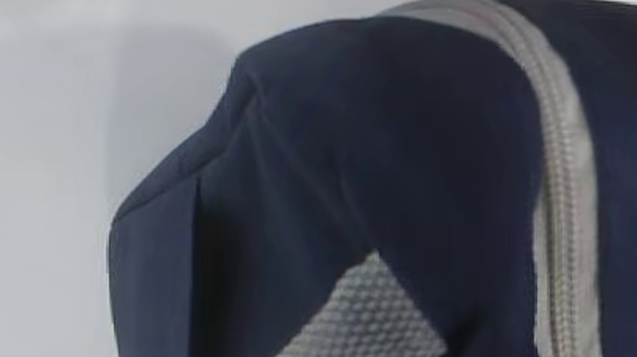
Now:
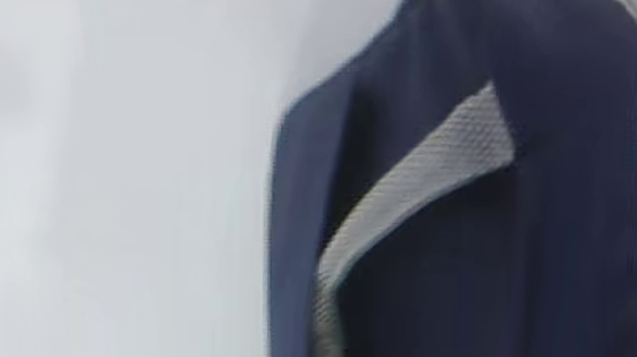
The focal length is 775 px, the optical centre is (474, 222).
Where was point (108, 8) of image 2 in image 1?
out of view
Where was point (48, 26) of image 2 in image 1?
out of view
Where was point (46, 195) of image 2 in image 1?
out of view
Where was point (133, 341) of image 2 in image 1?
out of view
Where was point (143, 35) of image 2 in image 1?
out of view
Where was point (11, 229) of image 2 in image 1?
out of view
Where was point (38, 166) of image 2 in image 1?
out of view
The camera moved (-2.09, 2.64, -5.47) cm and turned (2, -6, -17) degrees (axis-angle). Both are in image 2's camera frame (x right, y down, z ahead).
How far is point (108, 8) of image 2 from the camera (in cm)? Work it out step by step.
Match in image 1: out of view, so can't triangulate
Depth ≈ 37.8 cm
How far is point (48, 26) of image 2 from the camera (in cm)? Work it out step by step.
Match in image 1: out of view, so can't triangulate
Depth ≈ 37.3 cm
